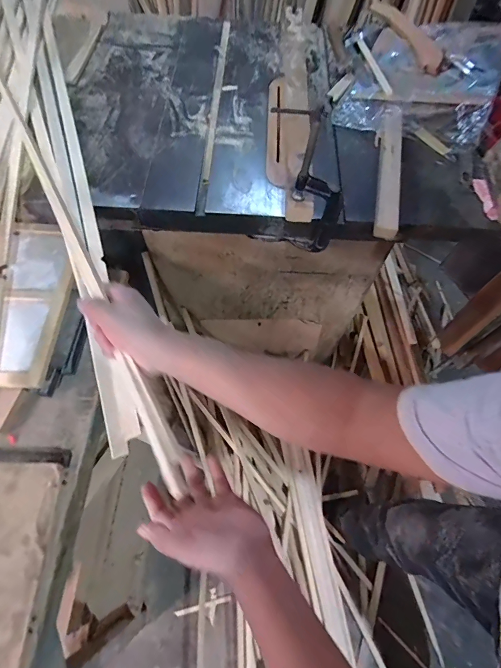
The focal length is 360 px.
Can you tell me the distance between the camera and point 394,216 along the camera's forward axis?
2.122 ft

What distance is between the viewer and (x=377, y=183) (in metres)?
0.709

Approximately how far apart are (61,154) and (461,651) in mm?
1657

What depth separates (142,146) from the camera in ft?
2.504

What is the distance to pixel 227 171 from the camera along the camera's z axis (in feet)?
2.404

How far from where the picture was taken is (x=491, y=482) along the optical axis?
26.5cm

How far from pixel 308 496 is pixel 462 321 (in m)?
0.712

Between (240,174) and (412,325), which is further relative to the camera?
(412,325)

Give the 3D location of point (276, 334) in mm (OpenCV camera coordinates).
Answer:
(81, 2, 1140)

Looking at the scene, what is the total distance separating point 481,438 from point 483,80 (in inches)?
34.62

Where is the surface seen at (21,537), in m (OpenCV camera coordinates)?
(-0.316, 0.281, 0.495)

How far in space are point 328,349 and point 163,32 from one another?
1.060 m

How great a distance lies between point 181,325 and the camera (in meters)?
1.125

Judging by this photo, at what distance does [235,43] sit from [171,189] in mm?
610

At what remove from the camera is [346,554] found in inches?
44.80

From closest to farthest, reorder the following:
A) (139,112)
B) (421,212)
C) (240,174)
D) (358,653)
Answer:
(421,212), (240,174), (139,112), (358,653)

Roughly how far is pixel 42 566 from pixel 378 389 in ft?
1.649

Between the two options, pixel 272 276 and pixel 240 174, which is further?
pixel 272 276

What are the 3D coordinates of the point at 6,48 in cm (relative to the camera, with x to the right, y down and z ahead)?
(-59.8, -69.8, 87.9)

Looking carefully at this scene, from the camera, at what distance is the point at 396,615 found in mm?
1109

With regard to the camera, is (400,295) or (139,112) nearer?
(139,112)

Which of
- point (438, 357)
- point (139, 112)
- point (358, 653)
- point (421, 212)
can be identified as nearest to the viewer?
point (421, 212)

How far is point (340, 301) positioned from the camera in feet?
3.261
